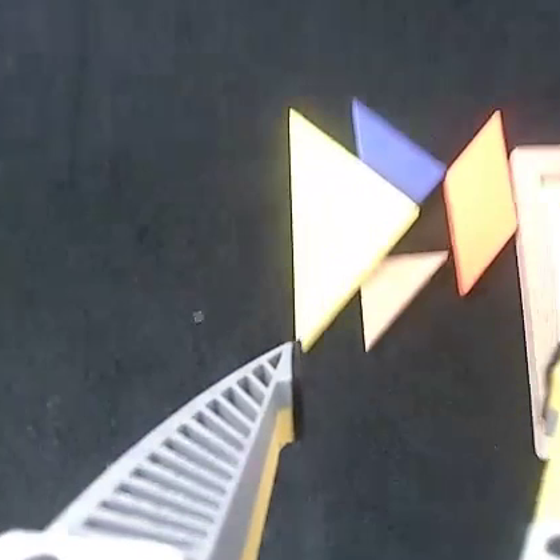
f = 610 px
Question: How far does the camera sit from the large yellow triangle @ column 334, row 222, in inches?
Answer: Roughly 9.2 inches from the viewpoint.

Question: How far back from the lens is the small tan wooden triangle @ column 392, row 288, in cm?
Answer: I'd say 23.1 centimeters.

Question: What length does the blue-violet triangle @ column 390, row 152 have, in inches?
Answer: Approximately 1.6 inches.

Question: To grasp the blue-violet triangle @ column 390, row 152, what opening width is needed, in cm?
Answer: 1.9 centimeters, roughly.

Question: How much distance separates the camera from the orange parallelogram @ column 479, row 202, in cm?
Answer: Its depth is about 23.7 centimeters.

